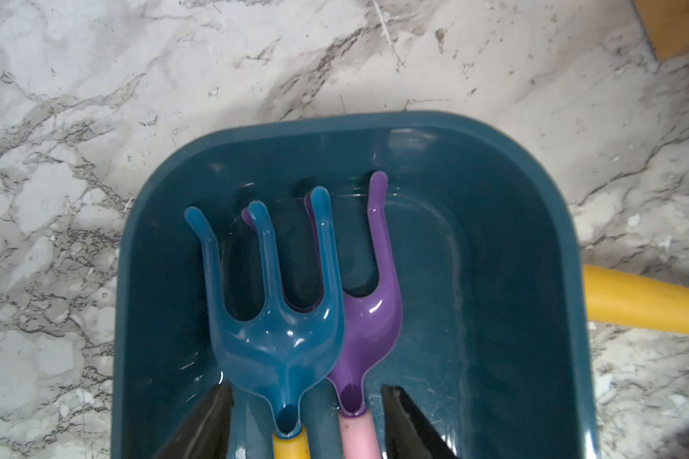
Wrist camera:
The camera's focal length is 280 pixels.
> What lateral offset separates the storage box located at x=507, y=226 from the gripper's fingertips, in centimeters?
Should be 7.9 cm to the right.
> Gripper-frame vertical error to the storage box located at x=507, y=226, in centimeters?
Go 4.2 cm up.
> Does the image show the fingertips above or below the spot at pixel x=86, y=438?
In the image, the fingertips are above the spot at pixel x=86, y=438.
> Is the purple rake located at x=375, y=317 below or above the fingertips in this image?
The purple rake located at x=375, y=317 appears above the fingertips in the image.
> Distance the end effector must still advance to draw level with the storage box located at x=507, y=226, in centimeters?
Still 3.8 cm.
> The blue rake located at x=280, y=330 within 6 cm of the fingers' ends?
Yes
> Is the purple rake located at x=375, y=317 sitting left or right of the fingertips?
The purple rake located at x=375, y=317? right.
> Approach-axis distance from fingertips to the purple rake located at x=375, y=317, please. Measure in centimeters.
Estimated 4.6 cm.
